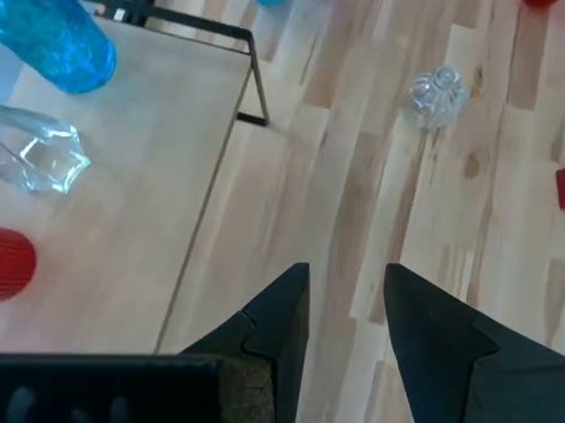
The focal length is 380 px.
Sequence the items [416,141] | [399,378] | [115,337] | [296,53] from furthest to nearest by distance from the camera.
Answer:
1. [296,53]
2. [416,141]
3. [399,378]
4. [115,337]

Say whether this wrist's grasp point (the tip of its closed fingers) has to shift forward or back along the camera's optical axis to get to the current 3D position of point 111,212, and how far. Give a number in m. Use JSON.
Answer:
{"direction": "forward", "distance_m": 0.226}

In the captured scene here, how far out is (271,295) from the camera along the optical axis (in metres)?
0.08

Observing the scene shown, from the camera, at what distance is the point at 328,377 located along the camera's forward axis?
431mm

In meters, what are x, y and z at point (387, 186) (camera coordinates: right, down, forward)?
(0.134, -0.032, 0.474)

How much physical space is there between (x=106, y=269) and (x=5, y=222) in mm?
96

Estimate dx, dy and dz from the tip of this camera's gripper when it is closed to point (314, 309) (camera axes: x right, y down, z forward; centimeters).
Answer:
(1.9, 9.6, 34.0)

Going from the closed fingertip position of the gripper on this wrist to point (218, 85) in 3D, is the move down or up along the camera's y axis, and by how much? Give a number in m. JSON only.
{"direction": "up", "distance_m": 0.135}

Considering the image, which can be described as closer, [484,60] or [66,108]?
[66,108]

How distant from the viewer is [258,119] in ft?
1.64

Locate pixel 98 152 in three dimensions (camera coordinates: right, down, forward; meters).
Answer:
(-0.158, -0.052, 0.346)

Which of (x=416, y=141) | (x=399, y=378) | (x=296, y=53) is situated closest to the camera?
(x=399, y=378)

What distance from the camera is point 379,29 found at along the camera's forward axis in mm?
520

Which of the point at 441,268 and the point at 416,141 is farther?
the point at 416,141

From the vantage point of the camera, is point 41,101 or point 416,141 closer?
point 41,101

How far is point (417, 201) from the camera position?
0.47 m

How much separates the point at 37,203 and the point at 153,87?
140 mm

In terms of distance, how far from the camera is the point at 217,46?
361 millimetres

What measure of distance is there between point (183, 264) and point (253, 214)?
166 mm

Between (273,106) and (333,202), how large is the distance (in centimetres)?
15.1

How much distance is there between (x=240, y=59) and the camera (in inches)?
14.06

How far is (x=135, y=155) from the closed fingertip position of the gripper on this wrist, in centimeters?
28.5

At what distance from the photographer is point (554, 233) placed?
17.59 inches

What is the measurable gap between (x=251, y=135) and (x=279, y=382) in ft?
1.50

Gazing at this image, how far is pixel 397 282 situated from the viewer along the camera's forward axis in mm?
92

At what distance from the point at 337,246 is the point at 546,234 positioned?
265mm

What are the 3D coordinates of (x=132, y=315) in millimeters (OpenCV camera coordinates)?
(-119, 83, 316)
